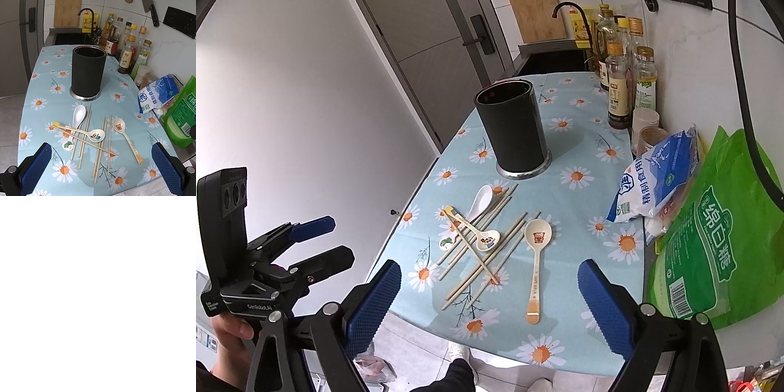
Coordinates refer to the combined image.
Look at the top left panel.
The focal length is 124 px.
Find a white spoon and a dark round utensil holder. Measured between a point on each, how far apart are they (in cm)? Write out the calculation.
White spoon: pixel (78, 115), depth ≈ 36.5 cm
Dark round utensil holder: pixel (87, 71), depth ≈ 35.1 cm
Difference across the image ≈ 13.4 cm
Depth difference = 36.5 − 35.1 = 1.4 cm
Total distance = √(difference across the image² + depth difference²) = √(13.4² + 1.4²) = 13.5 cm
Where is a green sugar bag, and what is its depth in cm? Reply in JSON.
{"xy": [192, 111], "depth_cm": 30.5}
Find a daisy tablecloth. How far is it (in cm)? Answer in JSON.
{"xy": [122, 99], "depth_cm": 46.8}
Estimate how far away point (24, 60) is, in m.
1.170
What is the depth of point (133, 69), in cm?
56.5
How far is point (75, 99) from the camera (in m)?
0.427
